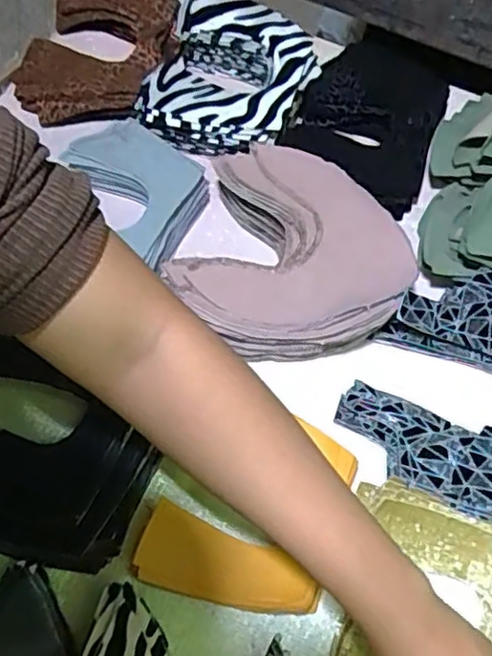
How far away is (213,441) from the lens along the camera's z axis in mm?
329

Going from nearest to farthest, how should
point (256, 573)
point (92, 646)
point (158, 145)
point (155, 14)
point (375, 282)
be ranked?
point (92, 646)
point (256, 573)
point (375, 282)
point (158, 145)
point (155, 14)

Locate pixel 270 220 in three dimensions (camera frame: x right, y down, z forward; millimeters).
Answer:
(21, -93, 564)

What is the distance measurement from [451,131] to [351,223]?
5.68 inches

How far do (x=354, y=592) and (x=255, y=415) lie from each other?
4.07 inches

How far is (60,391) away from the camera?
1.702ft

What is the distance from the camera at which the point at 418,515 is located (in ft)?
1.581

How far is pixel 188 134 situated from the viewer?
59.8cm

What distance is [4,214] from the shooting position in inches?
10.33

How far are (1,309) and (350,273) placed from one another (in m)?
0.306

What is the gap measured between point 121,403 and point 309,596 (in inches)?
8.59

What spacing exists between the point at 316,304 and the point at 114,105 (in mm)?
284

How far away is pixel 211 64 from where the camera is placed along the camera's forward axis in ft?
2.168

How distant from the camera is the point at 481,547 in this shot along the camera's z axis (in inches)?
19.00

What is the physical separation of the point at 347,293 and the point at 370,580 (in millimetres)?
240

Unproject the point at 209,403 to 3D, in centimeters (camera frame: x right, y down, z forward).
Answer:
(-1.8, 3.8, 32.7)

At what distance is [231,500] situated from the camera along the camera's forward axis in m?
0.339

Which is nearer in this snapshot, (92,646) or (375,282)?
(92,646)

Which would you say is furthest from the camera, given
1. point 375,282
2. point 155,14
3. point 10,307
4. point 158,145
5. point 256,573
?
point 155,14

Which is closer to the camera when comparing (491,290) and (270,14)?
(491,290)

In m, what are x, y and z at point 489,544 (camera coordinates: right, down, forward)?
(0.181, 0.161, 0.483)

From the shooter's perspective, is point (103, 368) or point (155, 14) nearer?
point (103, 368)

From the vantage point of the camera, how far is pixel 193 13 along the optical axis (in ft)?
2.061
